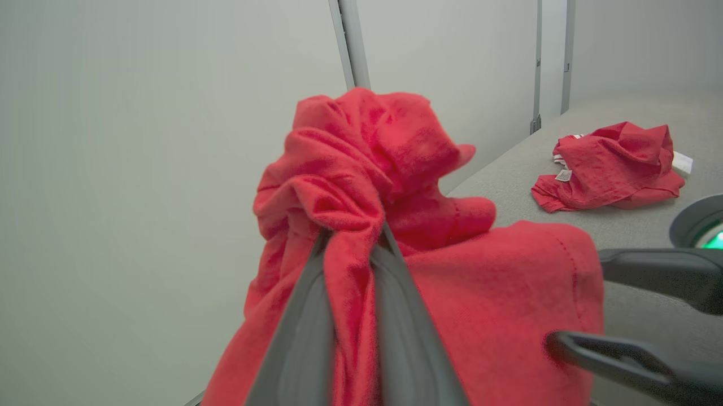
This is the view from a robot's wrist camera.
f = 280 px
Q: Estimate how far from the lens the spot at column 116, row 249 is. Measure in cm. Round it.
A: Maybe 45 cm.
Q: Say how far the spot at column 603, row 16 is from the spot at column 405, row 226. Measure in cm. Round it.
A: roughly 149 cm
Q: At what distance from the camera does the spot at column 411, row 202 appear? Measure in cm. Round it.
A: I'd estimate 10 cm.
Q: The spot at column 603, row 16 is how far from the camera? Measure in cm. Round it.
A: About 102 cm.
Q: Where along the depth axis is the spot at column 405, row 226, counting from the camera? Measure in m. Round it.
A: The spot at column 405, row 226 sits about 0.10 m away.
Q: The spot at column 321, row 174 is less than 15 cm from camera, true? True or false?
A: true
